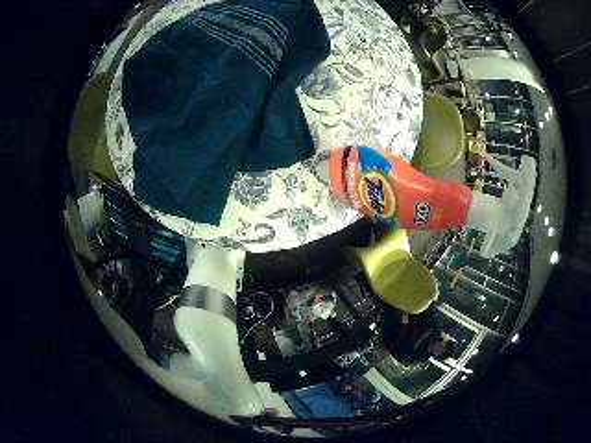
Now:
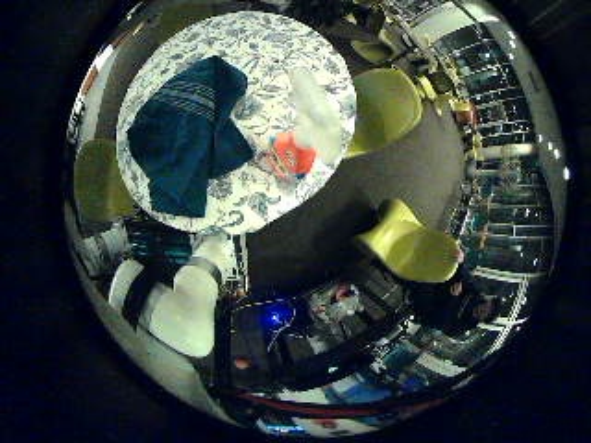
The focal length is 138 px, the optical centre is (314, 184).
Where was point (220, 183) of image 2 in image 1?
[254, 182]
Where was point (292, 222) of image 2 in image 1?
hidden
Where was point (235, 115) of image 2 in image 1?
[302, 85]
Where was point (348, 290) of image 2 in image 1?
[327, 295]
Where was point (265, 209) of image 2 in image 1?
[305, 229]
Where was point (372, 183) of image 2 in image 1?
hidden
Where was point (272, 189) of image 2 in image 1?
[321, 205]
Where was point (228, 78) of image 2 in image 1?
[311, 29]
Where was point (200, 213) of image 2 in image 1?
[211, 220]
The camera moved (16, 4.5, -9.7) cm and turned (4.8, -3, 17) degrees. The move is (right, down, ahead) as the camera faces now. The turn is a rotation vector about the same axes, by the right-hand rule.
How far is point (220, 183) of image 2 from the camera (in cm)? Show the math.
In image 1: (254, 182)
Lens distortion: too large to triangulate
Estimated depth ≈ 31.9 cm
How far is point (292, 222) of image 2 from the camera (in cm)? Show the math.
In image 1: hidden, so can't triangulate
Estimated depth ≈ 121.1 cm
